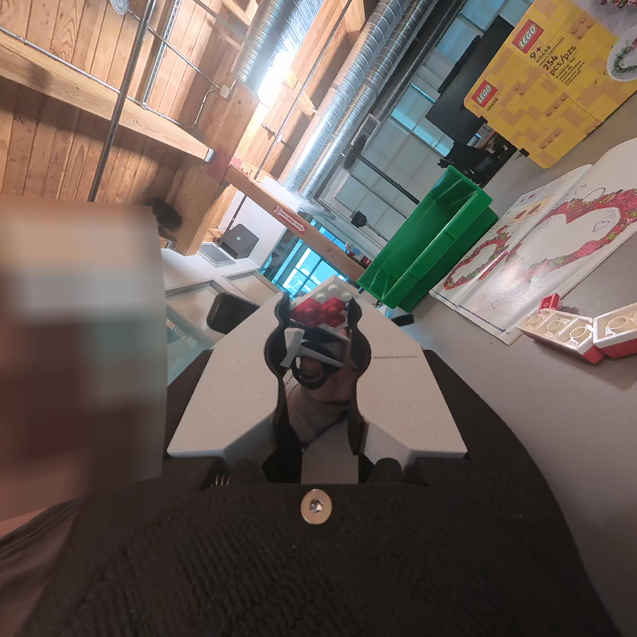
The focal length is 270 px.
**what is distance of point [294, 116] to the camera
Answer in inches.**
172.5 inches

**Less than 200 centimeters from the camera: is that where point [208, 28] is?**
no

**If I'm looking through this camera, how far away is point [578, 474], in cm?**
9.3 centimeters

